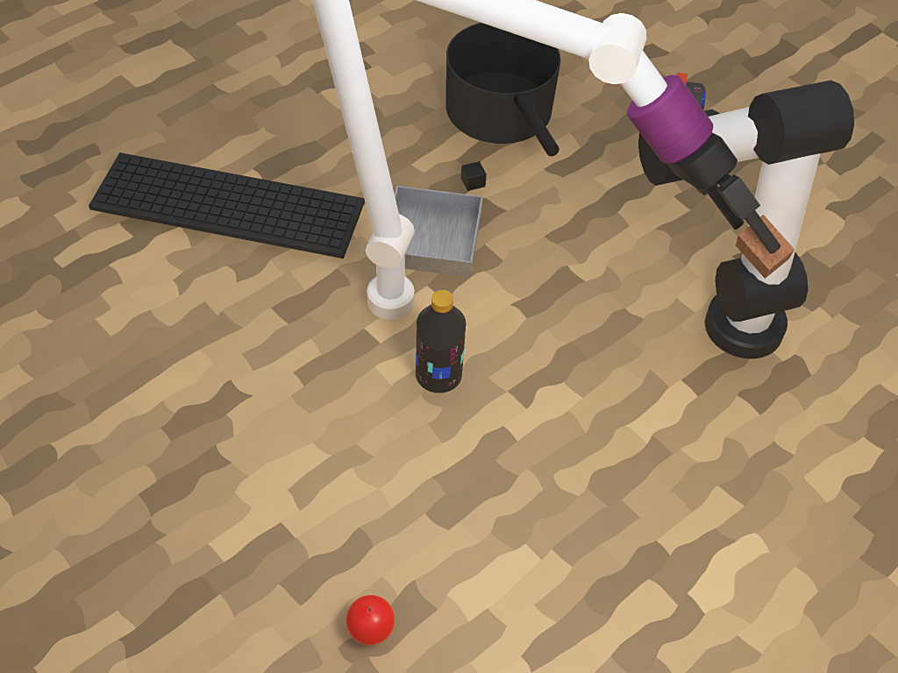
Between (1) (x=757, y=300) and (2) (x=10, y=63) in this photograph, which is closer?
(1) (x=757, y=300)

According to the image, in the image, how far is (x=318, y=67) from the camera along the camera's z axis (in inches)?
82.61

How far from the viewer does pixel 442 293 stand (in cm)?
154.4

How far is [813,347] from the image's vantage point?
5.696 feet

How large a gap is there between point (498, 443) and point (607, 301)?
1.063 feet

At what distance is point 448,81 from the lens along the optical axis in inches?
77.33

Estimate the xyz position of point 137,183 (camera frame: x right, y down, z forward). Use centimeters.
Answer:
(-52.0, -25.5, 187.4)

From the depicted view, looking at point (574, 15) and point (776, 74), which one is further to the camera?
point (776, 74)

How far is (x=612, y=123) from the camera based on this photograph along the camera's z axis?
2.031 meters

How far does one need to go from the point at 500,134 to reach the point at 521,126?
0.129 feet

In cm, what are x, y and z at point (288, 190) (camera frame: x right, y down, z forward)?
(-26.7, -24.4, 187.7)

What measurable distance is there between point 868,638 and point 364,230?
0.971 metres

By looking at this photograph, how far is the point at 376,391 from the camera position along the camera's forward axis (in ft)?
5.437

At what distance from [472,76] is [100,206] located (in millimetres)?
716

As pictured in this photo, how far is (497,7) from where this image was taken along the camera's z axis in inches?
50.31

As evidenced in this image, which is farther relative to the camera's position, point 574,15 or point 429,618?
point 429,618

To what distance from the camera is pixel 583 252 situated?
1.839 m

